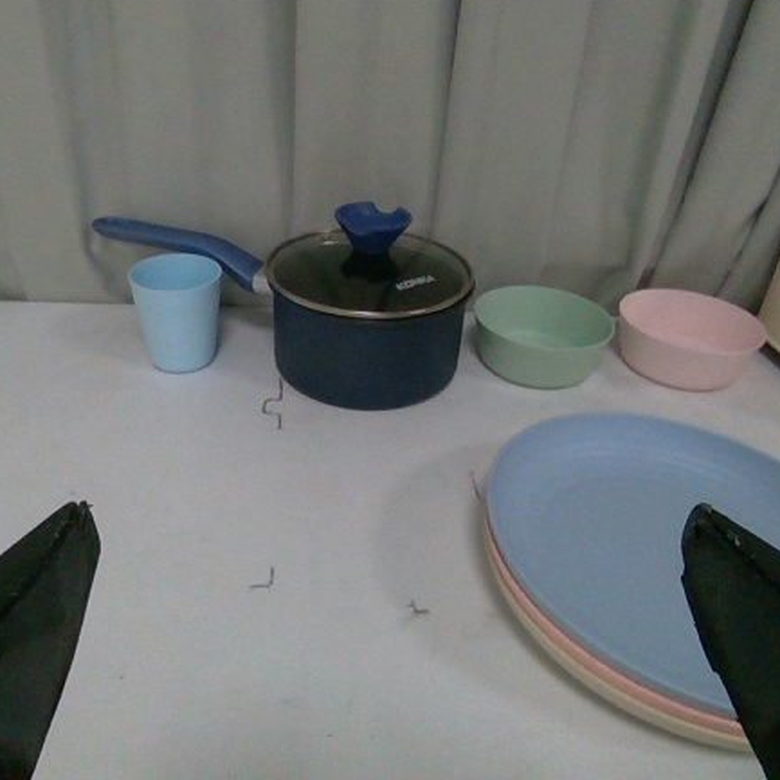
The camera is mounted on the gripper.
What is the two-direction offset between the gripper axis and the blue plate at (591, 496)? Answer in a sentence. The alignment correction needed for the blue plate at (591, 496) in the gripper's own frame is 17.7 centimeters right and 24.6 centimeters down.
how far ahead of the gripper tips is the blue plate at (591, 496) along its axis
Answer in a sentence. The fingertips would come level with the blue plate after a forward move of 28.6 centimeters.
